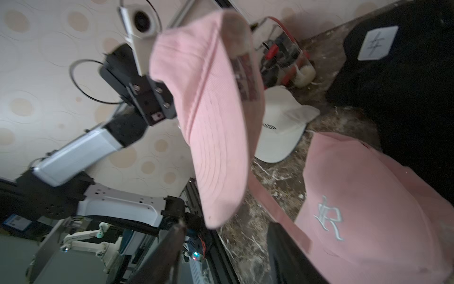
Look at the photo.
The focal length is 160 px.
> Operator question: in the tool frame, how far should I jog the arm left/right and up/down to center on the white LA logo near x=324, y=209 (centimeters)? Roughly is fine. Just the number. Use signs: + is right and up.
13, -8
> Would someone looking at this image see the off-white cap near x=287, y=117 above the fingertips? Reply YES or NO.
YES
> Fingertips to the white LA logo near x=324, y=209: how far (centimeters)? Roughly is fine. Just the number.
18
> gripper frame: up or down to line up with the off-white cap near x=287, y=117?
down
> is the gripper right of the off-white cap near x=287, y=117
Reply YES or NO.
NO
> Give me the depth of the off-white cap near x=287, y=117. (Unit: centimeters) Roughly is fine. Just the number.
37
